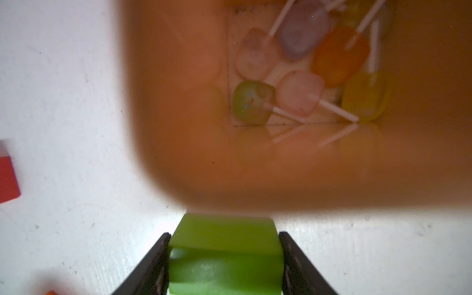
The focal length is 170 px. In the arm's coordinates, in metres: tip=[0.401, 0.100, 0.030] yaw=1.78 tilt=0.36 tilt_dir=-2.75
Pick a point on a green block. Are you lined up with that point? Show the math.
Green block: pixel (227, 253)
Where the gripper would land: (229, 241)
Offset right in the image ~ 0.000 m
Offset up in the image ~ 0.006 m (measured parallel to the ground, though from here the point appears below the landing spot)
Image right, in the arm's axes = (cos(yaw), sin(yaw)) = (cos(1.78), sin(1.78)) = (-0.208, 0.978)
Image up, in the arm's axes = (-sin(yaw), cos(yaw)) = (-0.978, -0.208)
Move = offset right * image right + offset up * image up = 0.000 * (-0.208, 0.978) + 0.006 * (-0.978, -0.208) = (-0.006, -0.001) m
New position = tip + move = (0.401, 0.100) + (-0.006, -0.001) = (0.395, 0.099) m
Distance to move = sqrt((-0.006)**2 + (-0.001)**2) = 0.006 m
Lined up (within 0.02 m)? 0.006 < 0.02, so yes
